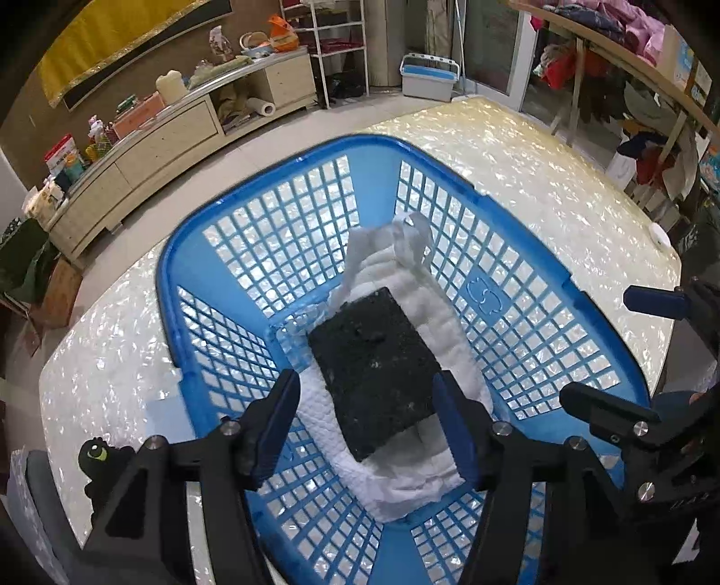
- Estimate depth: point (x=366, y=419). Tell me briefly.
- The camera depth at point (x=366, y=419) is 14.9 centimetres.
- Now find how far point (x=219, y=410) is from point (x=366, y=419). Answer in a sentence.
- The vector from point (x=366, y=419) to point (x=219, y=410) has a length of 8.3 centimetres.
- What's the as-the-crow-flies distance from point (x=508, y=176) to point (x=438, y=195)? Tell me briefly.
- As the crow flies, point (x=508, y=176) to point (x=438, y=195) is 26.3 centimetres.
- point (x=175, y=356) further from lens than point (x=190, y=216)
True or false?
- false
